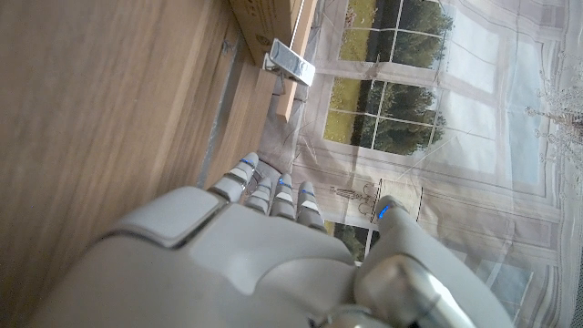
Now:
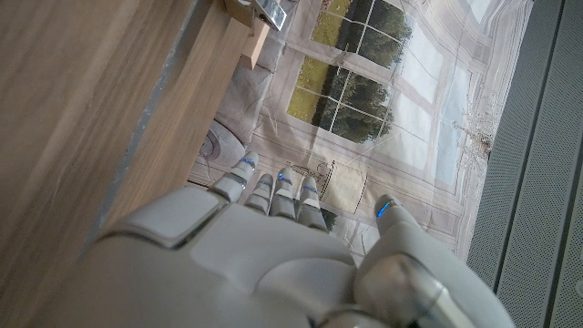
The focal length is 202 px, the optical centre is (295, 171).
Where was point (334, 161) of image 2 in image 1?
[382, 179]
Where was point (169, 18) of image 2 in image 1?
[209, 99]
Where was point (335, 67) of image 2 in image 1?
[368, 81]
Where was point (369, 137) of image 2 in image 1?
[418, 146]
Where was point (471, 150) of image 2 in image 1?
[560, 138]
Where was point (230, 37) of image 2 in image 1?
[261, 84]
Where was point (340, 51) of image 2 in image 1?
[371, 64]
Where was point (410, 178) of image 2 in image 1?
[478, 185]
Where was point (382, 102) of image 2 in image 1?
[428, 106]
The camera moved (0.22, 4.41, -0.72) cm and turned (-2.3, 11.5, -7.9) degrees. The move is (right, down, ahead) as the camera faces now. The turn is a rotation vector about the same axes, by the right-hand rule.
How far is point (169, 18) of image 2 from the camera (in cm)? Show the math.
Same point in image 1: (209, 99)
Lens distortion: small, but non-square pixels can throw off triangulation
Estimated depth ≈ 19.5 cm
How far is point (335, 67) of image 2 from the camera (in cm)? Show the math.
Same point in image 1: (368, 81)
Lens distortion: small, but non-square pixels can throw off triangulation
Estimated depth ≈ 52.6 cm
